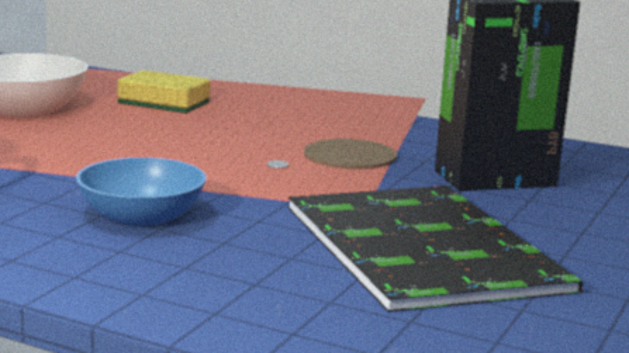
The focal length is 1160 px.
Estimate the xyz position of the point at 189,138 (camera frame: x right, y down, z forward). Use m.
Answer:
(-0.130, -0.040, 1.199)

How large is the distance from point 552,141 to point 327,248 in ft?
0.90

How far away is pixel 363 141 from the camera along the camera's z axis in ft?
3.94

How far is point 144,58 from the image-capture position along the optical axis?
1.86m

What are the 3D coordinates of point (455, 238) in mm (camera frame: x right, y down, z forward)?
(110, 49, 931)

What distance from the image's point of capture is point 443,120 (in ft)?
3.61

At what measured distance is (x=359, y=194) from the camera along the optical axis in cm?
102.2

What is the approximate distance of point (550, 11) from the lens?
1043 mm

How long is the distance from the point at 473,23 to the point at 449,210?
0.17 m

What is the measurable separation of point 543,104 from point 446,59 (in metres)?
0.10

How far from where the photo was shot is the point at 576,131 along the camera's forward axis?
1.59 meters

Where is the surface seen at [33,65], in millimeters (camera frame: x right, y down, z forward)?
(-326, -130, 1326)

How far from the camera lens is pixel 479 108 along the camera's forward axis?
1.05 meters

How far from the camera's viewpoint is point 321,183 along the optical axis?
1077mm

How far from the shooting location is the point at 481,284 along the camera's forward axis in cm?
84.4
